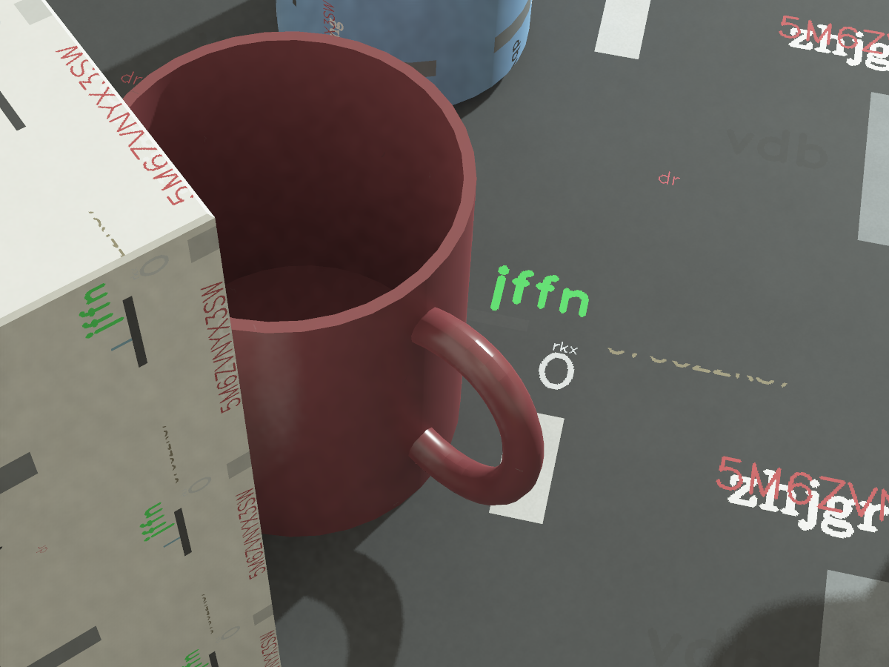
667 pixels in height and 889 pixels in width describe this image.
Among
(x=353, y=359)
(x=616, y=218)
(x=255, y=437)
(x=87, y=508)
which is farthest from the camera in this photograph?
(x=616, y=218)

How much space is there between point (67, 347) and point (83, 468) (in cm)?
3.5

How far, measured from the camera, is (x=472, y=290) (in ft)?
1.559

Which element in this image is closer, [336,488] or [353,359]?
[353,359]

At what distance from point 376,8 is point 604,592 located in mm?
184

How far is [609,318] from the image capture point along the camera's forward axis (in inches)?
18.55

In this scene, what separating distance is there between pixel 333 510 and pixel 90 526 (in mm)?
136

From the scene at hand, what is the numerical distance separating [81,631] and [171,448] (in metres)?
0.054

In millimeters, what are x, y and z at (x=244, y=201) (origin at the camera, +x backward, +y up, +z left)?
(-443, 37, 56)

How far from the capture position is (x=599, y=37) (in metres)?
0.536

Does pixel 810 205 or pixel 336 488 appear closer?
pixel 336 488

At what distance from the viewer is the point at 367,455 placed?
40.1 centimetres

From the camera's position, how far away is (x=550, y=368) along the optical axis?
1.511ft

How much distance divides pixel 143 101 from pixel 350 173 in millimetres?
69

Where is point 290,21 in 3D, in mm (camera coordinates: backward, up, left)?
(-500, 99, 49)

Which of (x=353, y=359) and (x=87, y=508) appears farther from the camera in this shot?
(x=353, y=359)

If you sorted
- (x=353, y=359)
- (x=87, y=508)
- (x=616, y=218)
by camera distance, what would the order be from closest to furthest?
(x=87, y=508), (x=353, y=359), (x=616, y=218)

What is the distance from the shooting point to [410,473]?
0.425 m

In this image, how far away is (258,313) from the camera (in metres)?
0.463

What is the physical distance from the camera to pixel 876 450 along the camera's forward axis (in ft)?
1.472

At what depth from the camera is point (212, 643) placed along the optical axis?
0.358m

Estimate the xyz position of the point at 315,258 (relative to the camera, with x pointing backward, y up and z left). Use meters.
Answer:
(-0.471, 0.022, 0.038)

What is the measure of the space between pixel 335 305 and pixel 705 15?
0.576ft
